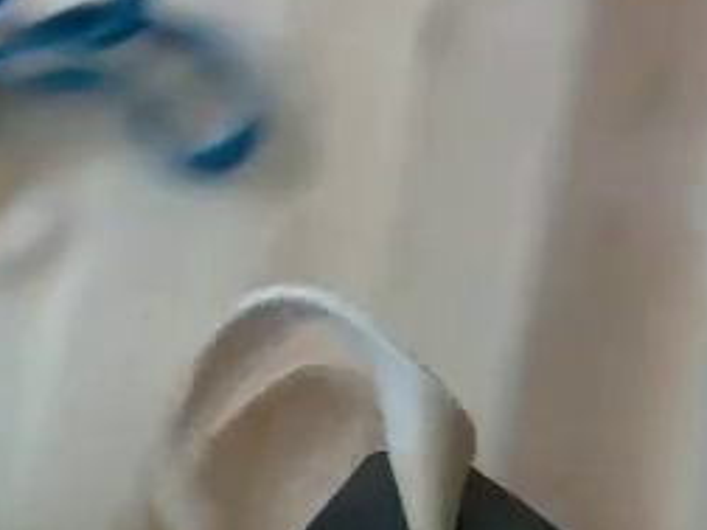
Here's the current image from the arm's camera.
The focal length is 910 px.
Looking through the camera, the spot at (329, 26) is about 11 inches away.
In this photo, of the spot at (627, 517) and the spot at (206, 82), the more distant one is the spot at (206, 82).
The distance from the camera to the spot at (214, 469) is 10 inches.
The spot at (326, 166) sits 11 inches from the camera.
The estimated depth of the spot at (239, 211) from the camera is 11 inches.
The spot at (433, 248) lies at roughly 10 inches from the camera.
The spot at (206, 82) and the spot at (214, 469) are 5 inches apart.
